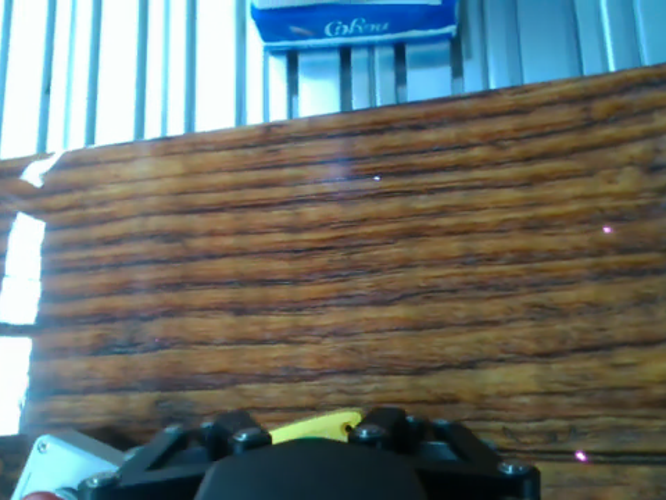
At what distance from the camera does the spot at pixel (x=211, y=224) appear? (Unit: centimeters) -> 45.3 centimeters
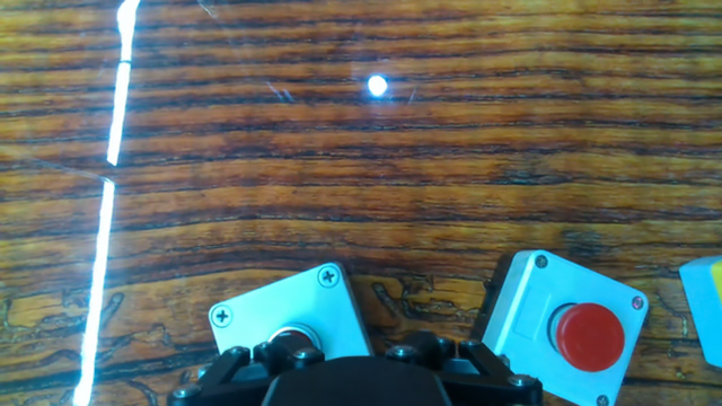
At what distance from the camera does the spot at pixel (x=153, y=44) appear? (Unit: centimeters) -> 38.0 centimeters
